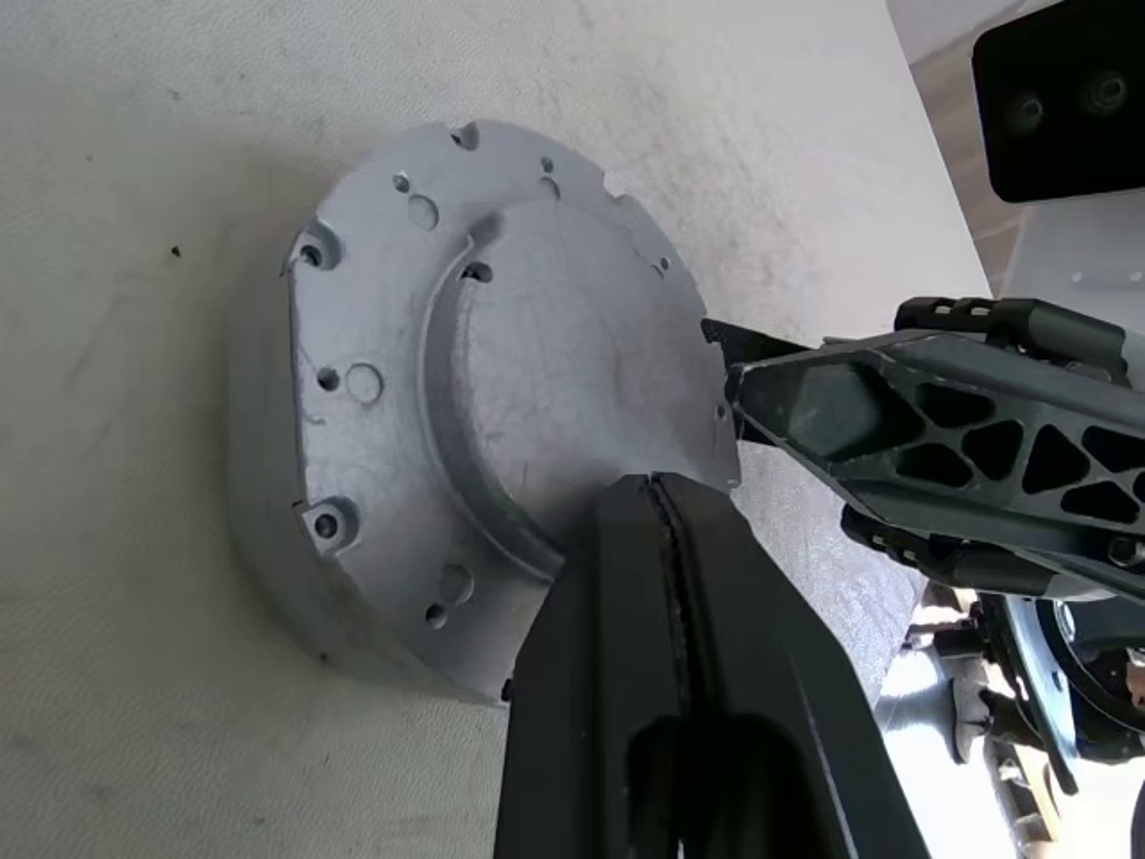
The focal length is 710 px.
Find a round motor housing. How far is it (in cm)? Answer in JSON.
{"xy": [448, 414], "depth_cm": 9.5}
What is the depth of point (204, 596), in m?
0.102
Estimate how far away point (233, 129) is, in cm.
12.0
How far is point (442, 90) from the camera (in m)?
0.159
